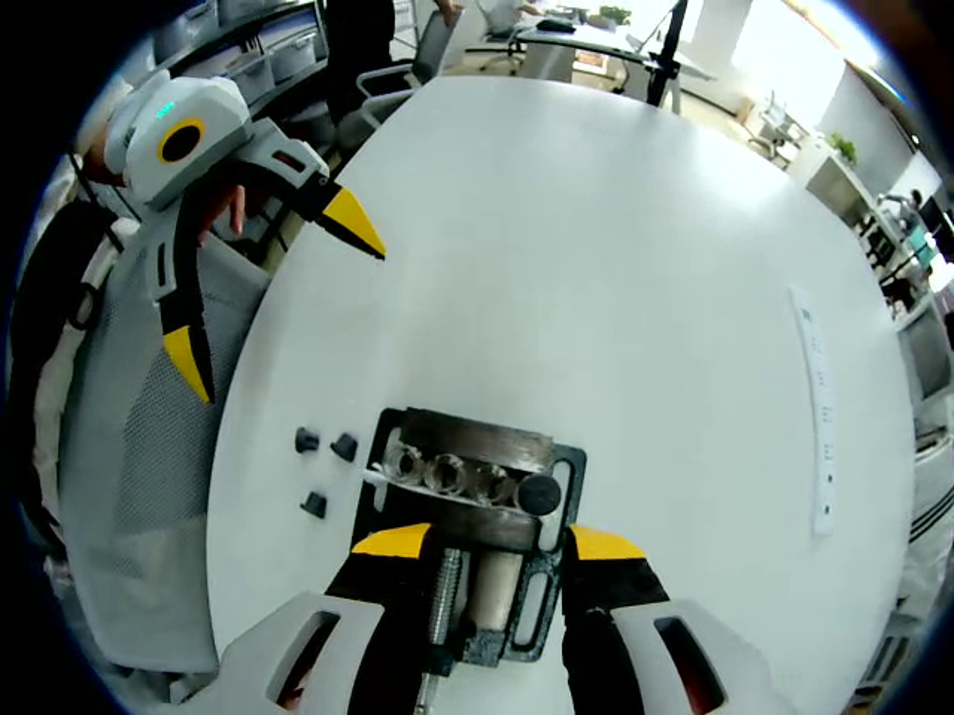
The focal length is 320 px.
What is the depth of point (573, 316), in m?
0.232
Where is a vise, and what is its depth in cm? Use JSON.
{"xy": [516, 618], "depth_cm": 15.3}
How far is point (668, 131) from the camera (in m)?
0.358
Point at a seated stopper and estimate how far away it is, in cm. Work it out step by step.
Location: (538, 493)
Opposite edges: (517, 495), (561, 495)
Size in pixels = 561 − 517 = 44 px
True size ≈ 1.9 cm
Distance from the camera = focal length × true size / size in pixels = 320 × 1.9 / 44 = 13.8 cm
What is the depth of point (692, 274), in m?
0.249
